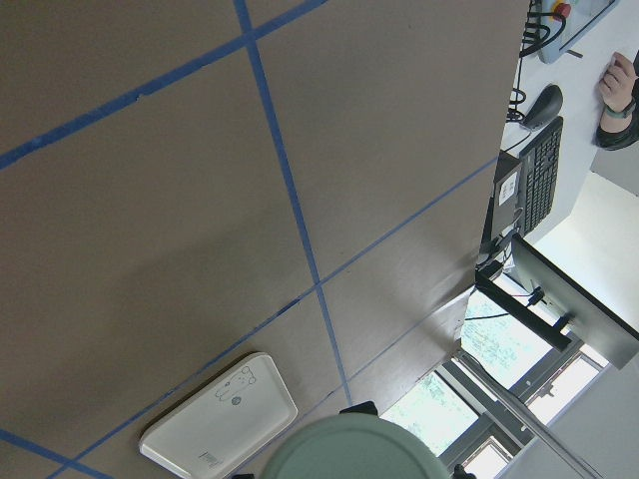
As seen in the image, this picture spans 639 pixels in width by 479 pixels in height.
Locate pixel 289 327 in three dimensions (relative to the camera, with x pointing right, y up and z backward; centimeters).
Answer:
(-4.7, -13.5, -72.1)

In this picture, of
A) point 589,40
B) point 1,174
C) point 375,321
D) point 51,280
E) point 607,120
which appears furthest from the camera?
point 607,120

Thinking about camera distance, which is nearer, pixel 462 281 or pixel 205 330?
pixel 205 330

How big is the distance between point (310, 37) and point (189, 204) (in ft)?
0.645

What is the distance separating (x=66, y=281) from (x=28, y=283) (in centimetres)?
3.1

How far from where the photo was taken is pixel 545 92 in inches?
39.22

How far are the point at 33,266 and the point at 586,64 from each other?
1.143 meters

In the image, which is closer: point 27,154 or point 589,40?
point 27,154

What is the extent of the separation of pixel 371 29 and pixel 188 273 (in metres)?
0.324

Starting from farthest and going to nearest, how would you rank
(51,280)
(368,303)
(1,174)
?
(368,303)
(51,280)
(1,174)

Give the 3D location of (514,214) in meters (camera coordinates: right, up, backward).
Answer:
(0.512, 0.072, -1.217)

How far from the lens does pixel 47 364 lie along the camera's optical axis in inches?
18.62

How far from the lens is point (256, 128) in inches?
17.85

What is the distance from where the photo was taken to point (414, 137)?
2.041 ft

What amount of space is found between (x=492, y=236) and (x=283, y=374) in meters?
0.636

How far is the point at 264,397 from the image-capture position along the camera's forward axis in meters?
0.804

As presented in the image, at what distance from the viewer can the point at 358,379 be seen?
104.1 centimetres

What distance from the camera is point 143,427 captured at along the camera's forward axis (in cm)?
64.5

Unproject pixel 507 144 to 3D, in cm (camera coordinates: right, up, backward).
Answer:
(41.7, 21.6, -102.7)

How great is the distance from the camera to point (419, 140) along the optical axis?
63.3 cm

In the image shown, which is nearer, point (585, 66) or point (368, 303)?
point (368, 303)

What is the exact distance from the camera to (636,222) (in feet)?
7.092

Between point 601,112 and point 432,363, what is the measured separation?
2.762ft
